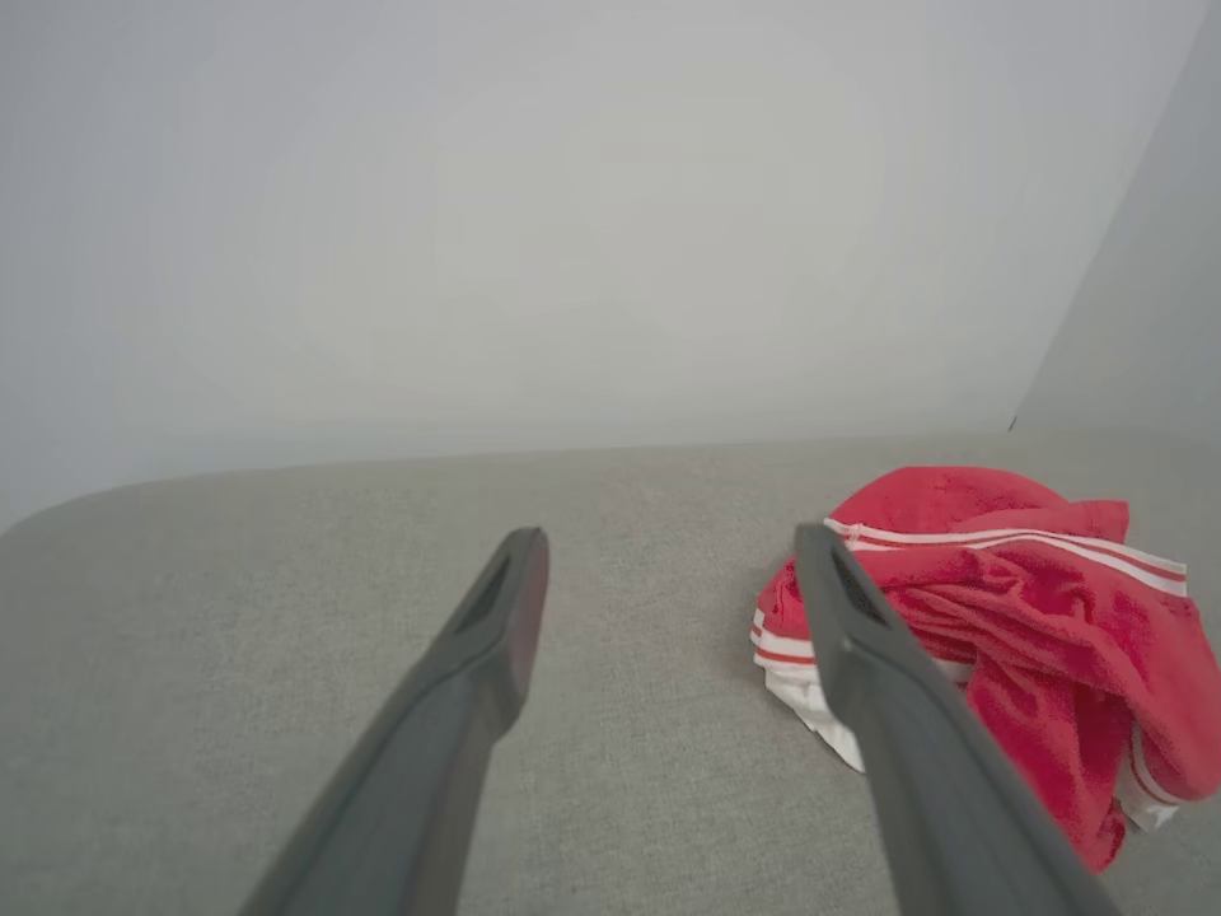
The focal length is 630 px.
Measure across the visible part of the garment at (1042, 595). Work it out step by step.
Physical size ≈ 19.8 cm
Opposite edges: (946, 469), (1198, 798)
Size in pixels = √((1198 − 946)² + (798 − 469)²) = 414 px
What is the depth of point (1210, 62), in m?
0.626
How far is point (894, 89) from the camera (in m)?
0.556
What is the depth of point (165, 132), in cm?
42.1
